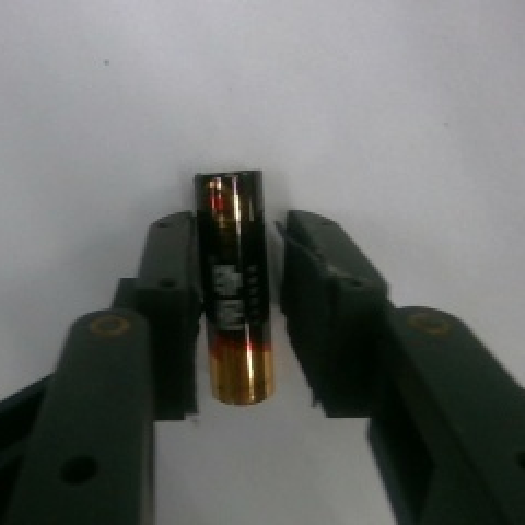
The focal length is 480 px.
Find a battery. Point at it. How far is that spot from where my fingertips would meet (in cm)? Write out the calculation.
Where the fingertips would meet: pixel (242, 289), depth ~ 11.2 cm
Battery: pixel (230, 191), depth ~ 8.5 cm
Forward = object depth - fingertip depth = 8.5 - 11.2 = -2.7 cm
Right of the fingertips ~ -0.4 cm
Down from the fingertips ~ -1.9 cm
Straight-line distance = sqrt(forward**2 + right**2 + down**2) = sqrt((-2.7)**2 + (-0.4)**2 + (-1.9)**2) = 3.3 cm
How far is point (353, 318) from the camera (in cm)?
7.3
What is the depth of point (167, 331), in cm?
7.1
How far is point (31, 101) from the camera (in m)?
0.104
